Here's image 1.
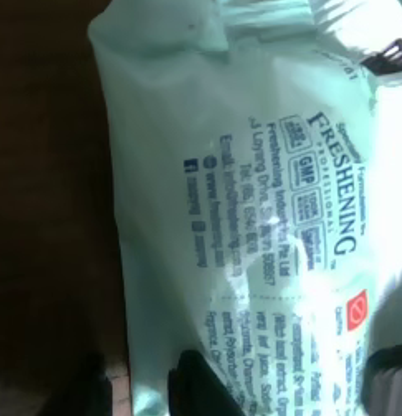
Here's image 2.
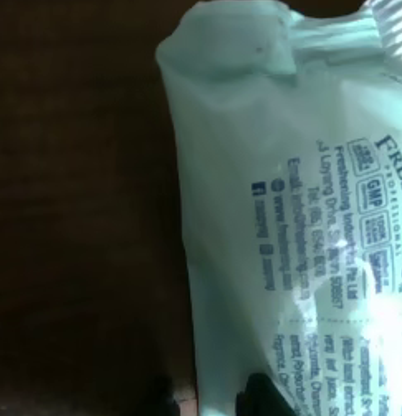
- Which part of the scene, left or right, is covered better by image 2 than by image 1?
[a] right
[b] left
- b
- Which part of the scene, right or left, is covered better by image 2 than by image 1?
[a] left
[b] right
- a
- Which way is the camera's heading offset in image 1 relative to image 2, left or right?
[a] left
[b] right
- b
